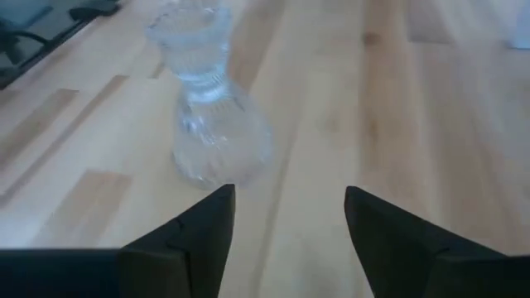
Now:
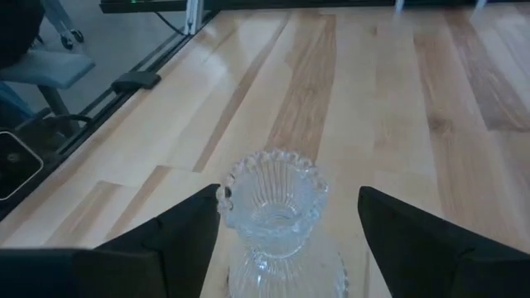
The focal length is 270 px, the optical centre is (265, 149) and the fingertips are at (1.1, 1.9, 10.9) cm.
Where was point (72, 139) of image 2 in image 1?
[31, 56]
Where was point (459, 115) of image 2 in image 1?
[389, 32]
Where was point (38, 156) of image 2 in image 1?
out of view
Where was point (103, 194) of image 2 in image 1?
[61, 100]
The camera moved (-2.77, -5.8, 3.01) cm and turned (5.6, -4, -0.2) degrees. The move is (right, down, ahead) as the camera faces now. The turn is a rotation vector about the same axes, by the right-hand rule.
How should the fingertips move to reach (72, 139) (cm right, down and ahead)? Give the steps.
Same point in image 1: (31, 56)
Lens distortion: small
Corrected for the turn = (31, 56) rotated by (-5.6, 4, 0.2) degrees = (68, 88)
Disparity in y = 88 - 139 = -51 px
Pixels from centre = 88 - 149 = -61 px
Depth = (focal length * move down - pixels from centre * move ahead) / disparity = (270 * (-5.8) - (-61) * 3.01) / (-51) = (-1566 - (-183.61)) / (-51) = -1382.39 / (-51) = 27.1 cm
Right of the camera ≈ -19.6 cm
Down from the camera ≈ -1.1 cm
From the fingertips = (right, down, depth) - fingertips = (-19.6, -1.1, 27.1) - (1.1, 1.9, 10.9) = (-20.7, -3.0, 16.2) cm
If I closed now, would that point be between the fingertips? no
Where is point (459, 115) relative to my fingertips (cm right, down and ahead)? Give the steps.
Same point in image 1: (389, 32)
Lens distortion: small
Corrected for the turn = (389, 32) rotated by (-5.6, 4, 0.2) degrees = (408, 59)
Disparity in y = 59 - 115 = -56 px
Pixels from centre = 59 - 149 = -90 px
Depth = (focal length * move down - pixels from centre * move ahead) / disparity = (270 * (-5.8) - (-90) * 3.01) / (-56) = (-1566 - (-270.9)) / (-56) = -1295.1 / (-56) = 23.1 cm
Right of the camera ≈ 16.7 cm
Down from the camera ≈ -3.0 cm
From the fingertips = (right, down, depth) - fingertips = (16.7, -3.0, 23.1) - (1.1, 1.9, 10.9) = (15.6, -4.9, 12.2) cm
If I closed now, would that point be between the fingertips? no
